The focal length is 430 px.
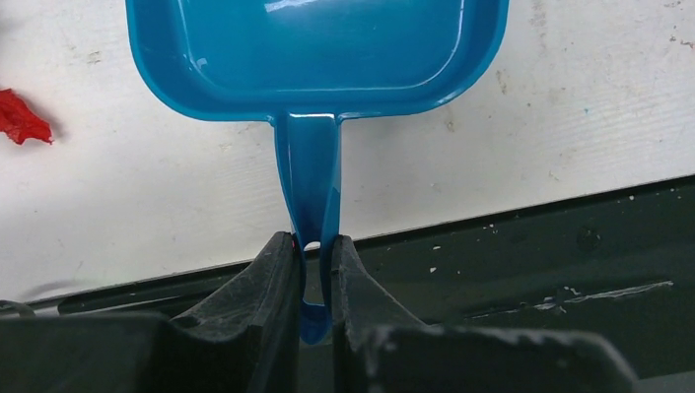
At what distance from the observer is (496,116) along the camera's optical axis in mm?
253

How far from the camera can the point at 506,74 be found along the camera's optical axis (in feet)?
0.809

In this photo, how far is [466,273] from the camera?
0.908ft

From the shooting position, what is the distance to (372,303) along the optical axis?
0.085m

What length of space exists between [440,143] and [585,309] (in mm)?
148

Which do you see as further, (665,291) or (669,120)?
(665,291)

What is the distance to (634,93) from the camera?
0.827ft

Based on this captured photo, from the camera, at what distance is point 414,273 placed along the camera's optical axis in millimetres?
276

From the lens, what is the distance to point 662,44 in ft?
0.806

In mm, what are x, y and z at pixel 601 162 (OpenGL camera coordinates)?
(153, 21, -262)

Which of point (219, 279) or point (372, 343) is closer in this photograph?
point (372, 343)

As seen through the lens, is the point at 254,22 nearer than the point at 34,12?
Yes

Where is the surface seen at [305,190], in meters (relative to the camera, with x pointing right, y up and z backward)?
(-0.014, 0.002, -0.136)

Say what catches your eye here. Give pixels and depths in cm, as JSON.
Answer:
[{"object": "blue dustpan", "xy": [318, 30], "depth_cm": 14.4}]

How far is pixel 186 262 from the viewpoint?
270mm

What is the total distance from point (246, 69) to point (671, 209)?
273 millimetres

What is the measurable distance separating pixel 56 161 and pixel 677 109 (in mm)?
372

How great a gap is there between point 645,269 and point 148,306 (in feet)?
1.063
